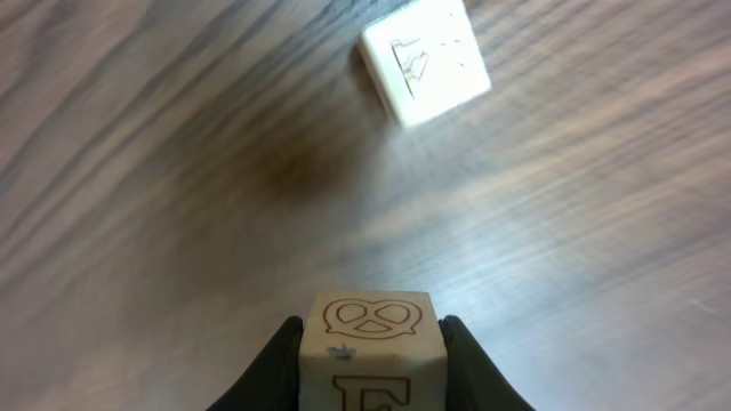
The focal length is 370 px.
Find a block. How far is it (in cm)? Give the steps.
Location: (371, 347)
Opposite edges: (299, 351), (446, 351)
Apparent size = 446 - 299 = 147 px
True size ≈ 3.0 cm
Distance from the camera = focal length * true size / apparent size = 370 * 3.0 / 147 = 7.6 cm
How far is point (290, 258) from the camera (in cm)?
15.3
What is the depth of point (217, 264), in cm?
15.2
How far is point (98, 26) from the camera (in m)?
0.122
